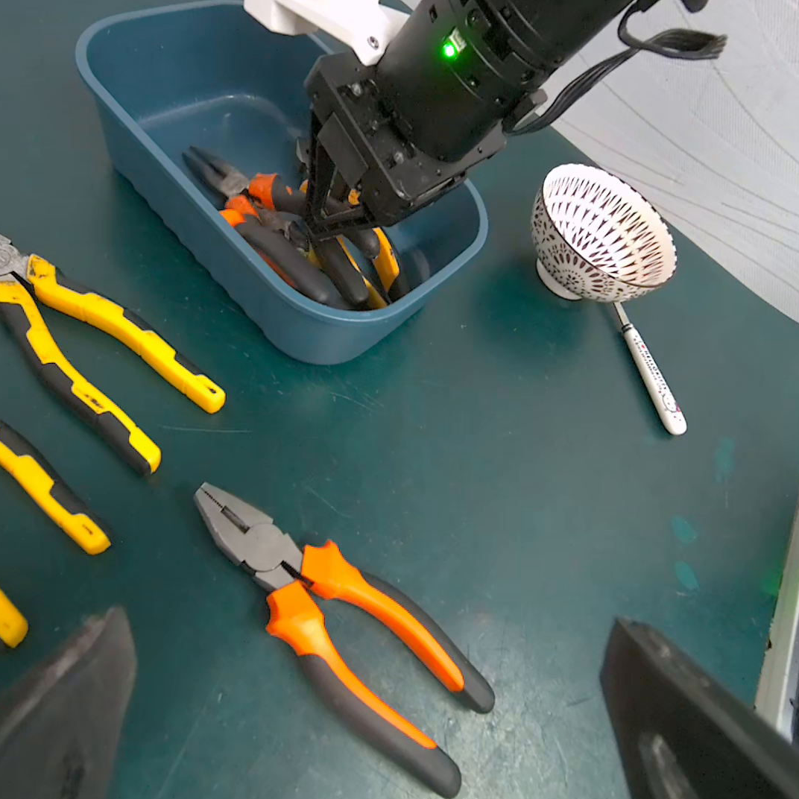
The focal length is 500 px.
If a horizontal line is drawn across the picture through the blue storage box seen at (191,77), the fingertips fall below it.
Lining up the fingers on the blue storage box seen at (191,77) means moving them 12.4 cm to the left and 9.8 cm up.
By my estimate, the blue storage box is 35.2 cm from the camera.
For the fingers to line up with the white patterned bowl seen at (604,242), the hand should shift 19.0 cm to the right.
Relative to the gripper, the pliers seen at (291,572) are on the left.
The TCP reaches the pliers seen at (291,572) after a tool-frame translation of 3.6 cm to the left, 9.4 cm down and 10.2 cm forward.
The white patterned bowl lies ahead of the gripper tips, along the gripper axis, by 34.2 cm.
